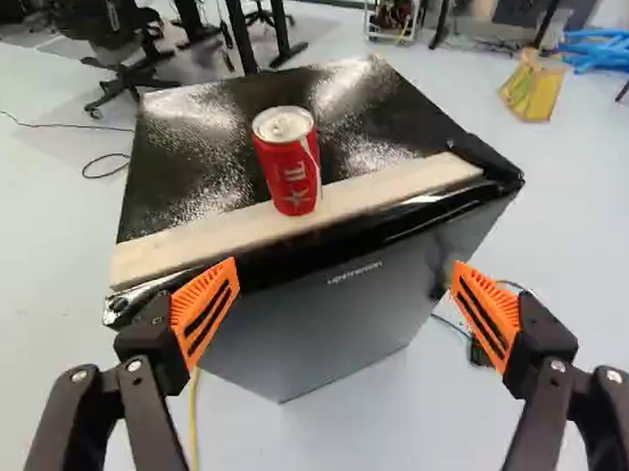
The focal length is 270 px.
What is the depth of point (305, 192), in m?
0.28
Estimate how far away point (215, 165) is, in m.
0.36
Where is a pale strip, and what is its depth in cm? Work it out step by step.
Location: (173, 247)
Edges: (110, 268), (467, 163)
Size in pixels = sqrt((467 - 110)**2 + (268 - 163)**2) = 372 px
Real size ~ 42.3 cm
Depth = focal length * real size / size in pixels = 270 * 42.3 / 372 = 30.7 cm
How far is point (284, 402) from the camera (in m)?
0.83
